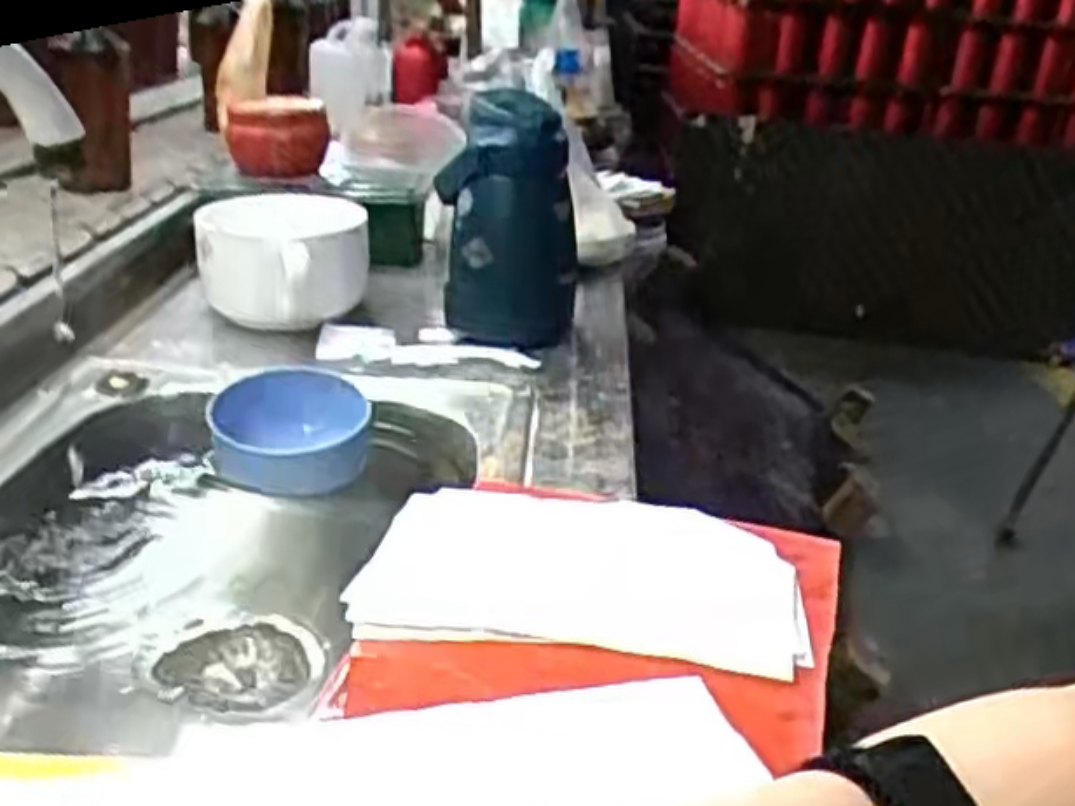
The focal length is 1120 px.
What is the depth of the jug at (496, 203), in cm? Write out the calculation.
Endpoints: (496, 87), (516, 348)
Physical span ≈ 22.0 cm
Span in the image = √((516 - 496)² + (348 - 87)²) = 262 px
Distance = focal length · physical span / span in the image = 1120 · 22.0 / 262 = 94.0 cm
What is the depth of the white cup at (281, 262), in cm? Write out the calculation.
Endpoints: (196, 259), (369, 259)
Physical span ≈ 14.8 cm
Span in the image = 369 - 196 = 173 px
Distance = focal length · physical span / span in the image = 1120 · 14.8 / 173 = 95.8 cm
